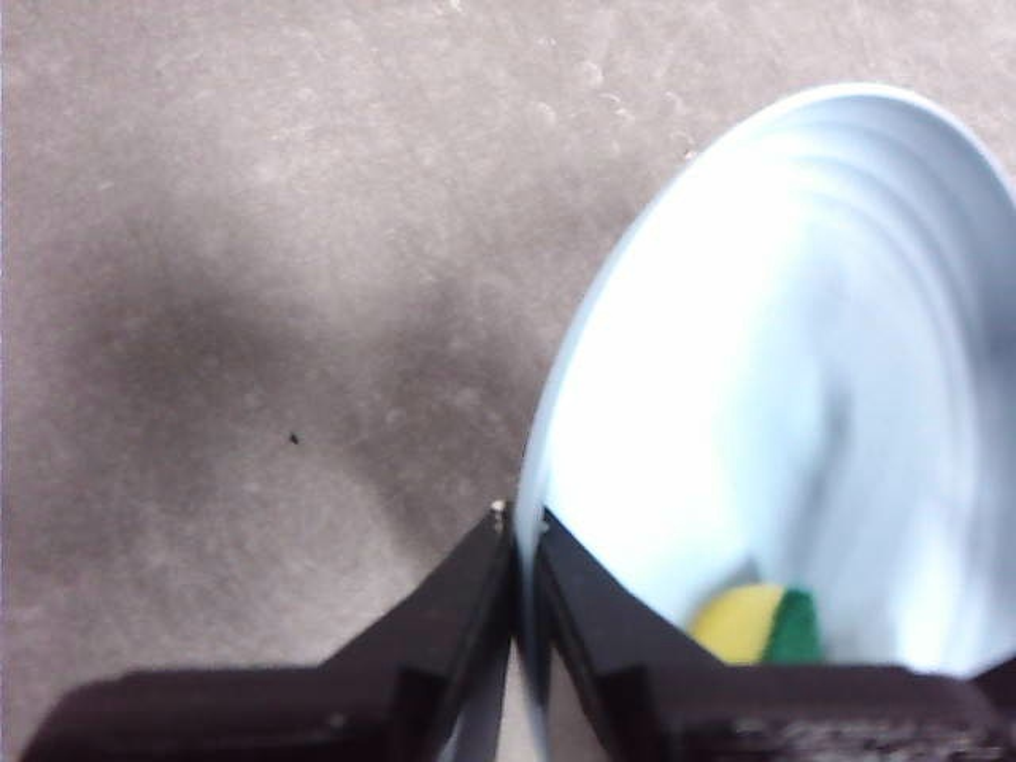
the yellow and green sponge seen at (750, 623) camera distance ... 0.16m
